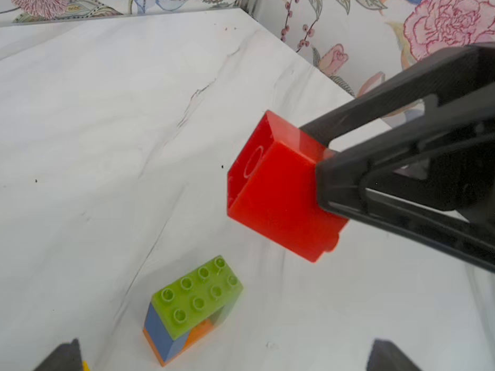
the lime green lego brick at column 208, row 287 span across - 32 millimeters.
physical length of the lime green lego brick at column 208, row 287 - 61 millimeters.
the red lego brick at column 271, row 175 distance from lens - 114 millimeters.
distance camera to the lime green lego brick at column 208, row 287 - 266 millimeters.
